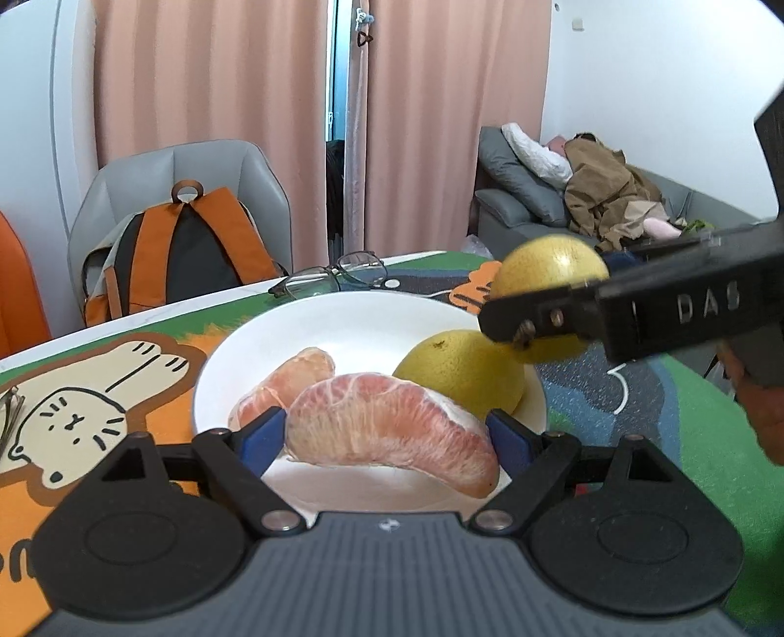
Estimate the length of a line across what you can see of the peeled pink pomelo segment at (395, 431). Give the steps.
Actual size ≈ 3.4 cm
Edges: (389, 465), (406, 381)
Apparent size = √((406 − 389)² + (465 − 381)²) = 86 px
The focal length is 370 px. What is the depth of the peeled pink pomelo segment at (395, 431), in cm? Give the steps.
Distance = focal length × actual size / apparent size = 370 × 3.4 / 86 = 14.6 cm
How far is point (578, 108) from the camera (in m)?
1.885
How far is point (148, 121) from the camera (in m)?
0.921
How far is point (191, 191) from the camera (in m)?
0.555
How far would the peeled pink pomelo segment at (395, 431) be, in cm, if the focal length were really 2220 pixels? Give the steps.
Distance = focal length × actual size / apparent size = 2220 × 3.4 / 86 = 87.8 cm
